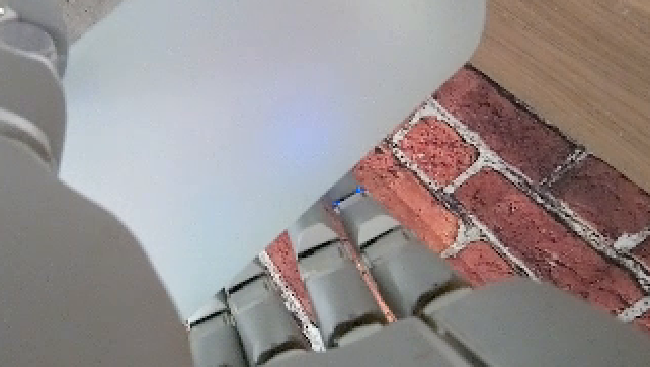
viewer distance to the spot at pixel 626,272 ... 48.0 cm.
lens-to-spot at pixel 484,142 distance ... 58.3 cm.
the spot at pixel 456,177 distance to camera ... 57.3 cm.
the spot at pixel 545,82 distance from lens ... 53.3 cm.
